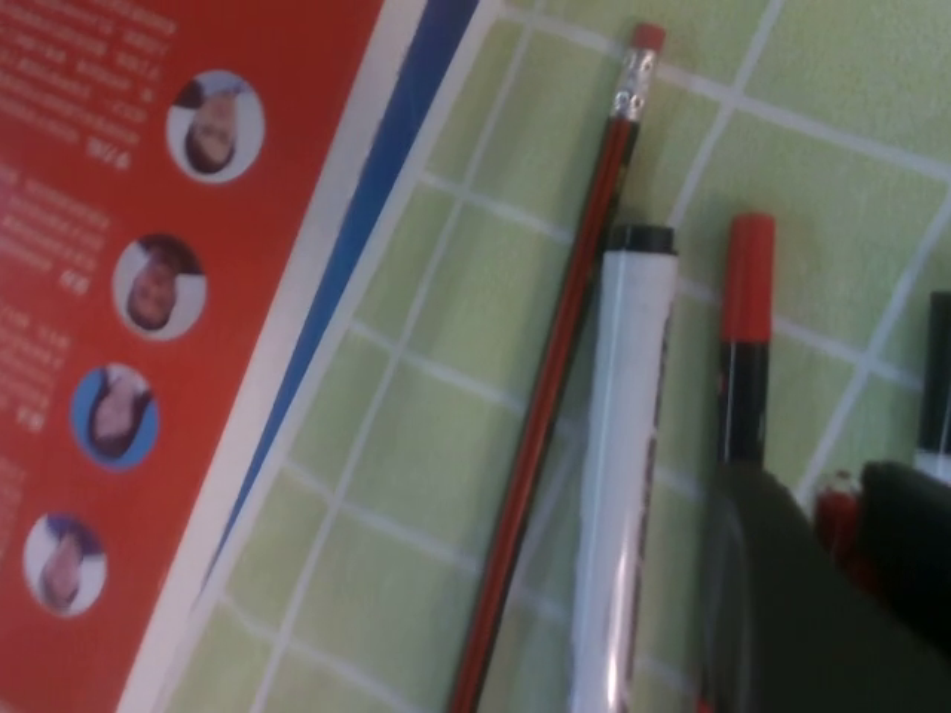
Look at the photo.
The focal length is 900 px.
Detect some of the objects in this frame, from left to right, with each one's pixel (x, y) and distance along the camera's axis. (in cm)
- red magazine: [164, 250], 20.7 cm
- red pencil: [618, 141], 19.6 cm
- black marker cap: [638, 238], 19.0 cm
- white marker: [639, 271], 19.0 cm
- red and black pen: [746, 327], 18.9 cm
- black marker cap: [935, 425], 17.4 cm

